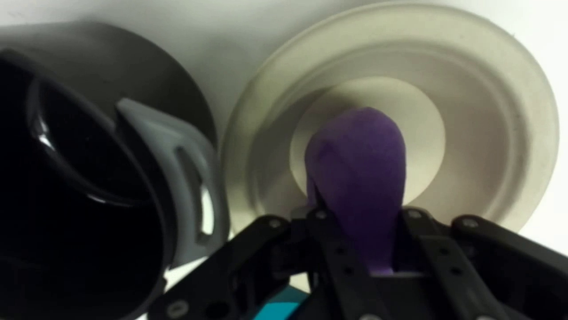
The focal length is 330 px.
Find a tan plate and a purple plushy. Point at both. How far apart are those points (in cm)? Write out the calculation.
Tan plate: pixel (390, 24), depth ≈ 13.9 cm
Purple plushy: pixel (357, 156), depth ≈ 13.3 cm
Difference across the image ≈ 5.9 cm
Depth difference = 13.9 − 13.3 = 0.6 cm
Distance = √(difference across the image² + depth difference²) = √(5.9² + 0.6²) = 5.9 cm
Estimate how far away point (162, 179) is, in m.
0.101
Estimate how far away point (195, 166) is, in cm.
10.6
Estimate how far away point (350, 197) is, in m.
0.132
